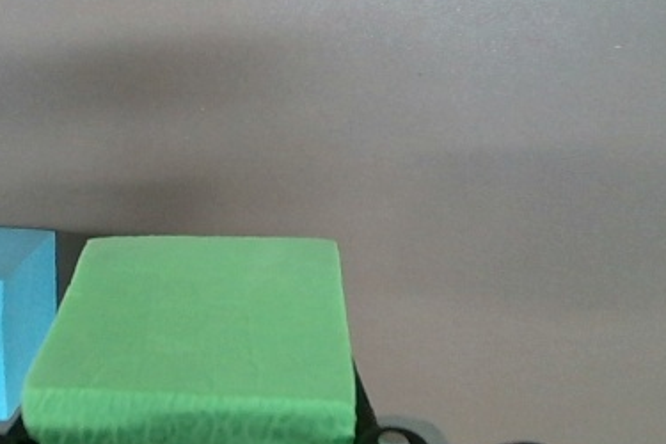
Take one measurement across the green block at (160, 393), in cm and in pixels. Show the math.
Actual size: about 5.6 cm
Edge pixels: (23, 393), (354, 393)
Size in the image = 354 - 23 = 331 px
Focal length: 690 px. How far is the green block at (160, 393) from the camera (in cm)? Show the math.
Distance = focal length * actual size / size in the image = 690 * 5.6 / 331 = 11.7 cm
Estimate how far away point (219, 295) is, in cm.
14.1
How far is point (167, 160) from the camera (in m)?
0.299
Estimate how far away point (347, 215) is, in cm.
29.7
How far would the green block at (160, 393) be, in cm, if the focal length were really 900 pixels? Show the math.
Distance = focal length * actual size / size in the image = 900 * 5.6 / 331 = 15.2 cm
